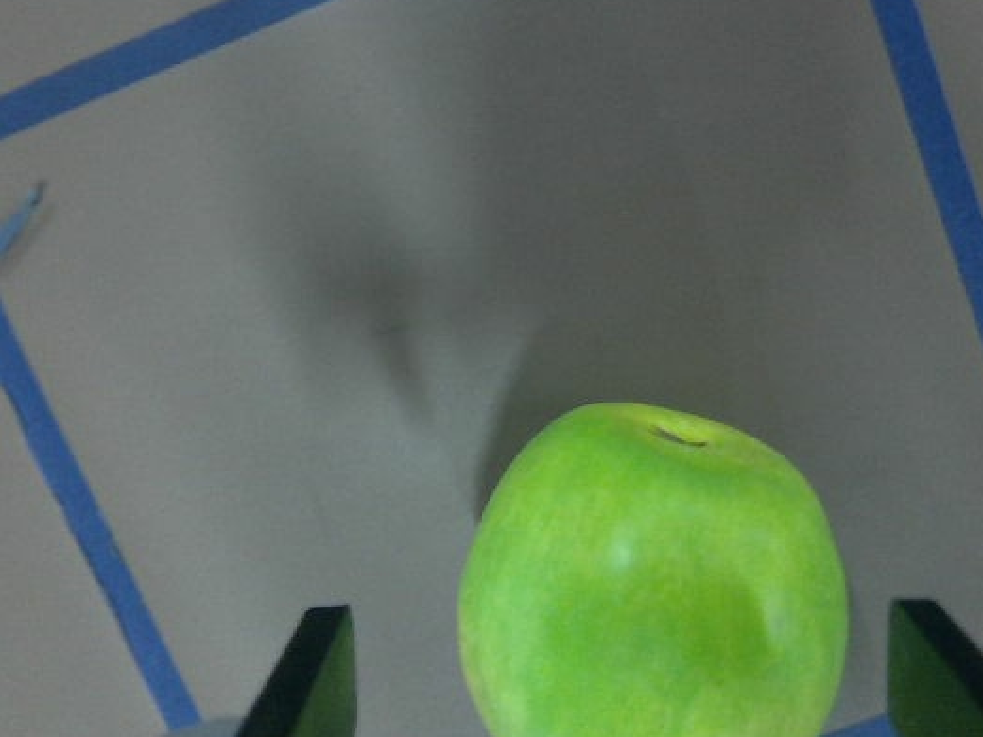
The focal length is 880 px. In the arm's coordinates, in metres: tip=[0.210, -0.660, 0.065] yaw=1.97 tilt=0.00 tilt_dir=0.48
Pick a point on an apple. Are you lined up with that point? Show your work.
Apple: pixel (653, 605)
Going straight down, the gripper lands at: (615, 621)
Offset right in the image ≈ 0.006 m
Offset up in the image ≈ 0.005 m
Image right, in the arm's axes = (cos(yaw), sin(yaw)) = (cos(1.97), sin(1.97)) = (-0.389, 0.921)
Image up, in the arm's axes = (-sin(yaw), cos(yaw)) = (-0.921, -0.389)
Move = offset right × image right + offset up × image up = 0.006 × (-0.389, 0.921) + 0.005 × (-0.921, -0.389) = (-0.007, 0.004) m
Target = tip + move = (0.210, -0.660) + (-0.007, 0.004) = (0.203, -0.656) m
Distance to move = √((-0.007)² + 0.004²) = 0.008 m
Lined up (within 0.02 m)? 0.008 < 0.02, so yes
